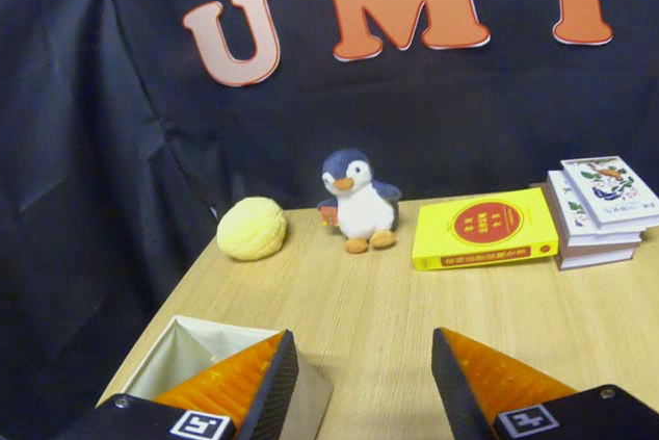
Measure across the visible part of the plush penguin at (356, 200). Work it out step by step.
True size ≈ 13.7 cm
Edge pixels: (330, 198), (396, 205)
Size in pixels = √((396 - 330)² + (205 - 198)²) = 66 px
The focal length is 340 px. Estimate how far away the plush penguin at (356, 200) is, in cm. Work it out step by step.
Depth = focal length · true size / size in pixels = 340 · 13.7 / 66 = 70.6 cm
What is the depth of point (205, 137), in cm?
103.9
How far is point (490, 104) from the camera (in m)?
0.716
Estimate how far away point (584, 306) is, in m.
0.423
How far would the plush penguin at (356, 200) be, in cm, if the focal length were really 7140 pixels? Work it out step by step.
Depth = focal length · true size / size in pixels = 7140 · 13.7 / 66 = 1482.1 cm
